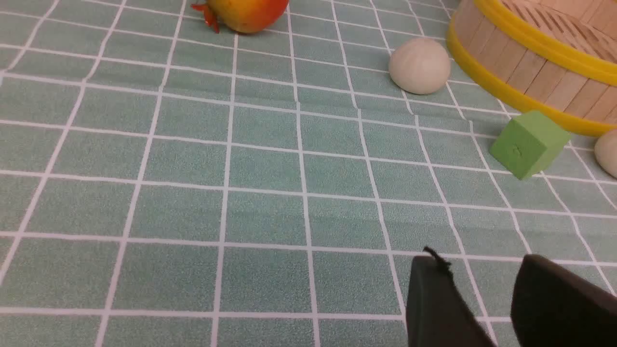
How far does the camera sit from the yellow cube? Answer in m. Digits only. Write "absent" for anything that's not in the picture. absent
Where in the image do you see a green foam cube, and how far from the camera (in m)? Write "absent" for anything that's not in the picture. column 528, row 143, 0.313 m
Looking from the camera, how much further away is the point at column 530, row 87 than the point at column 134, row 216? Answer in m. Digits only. 0.152
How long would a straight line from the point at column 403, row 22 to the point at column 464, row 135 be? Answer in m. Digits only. 0.177
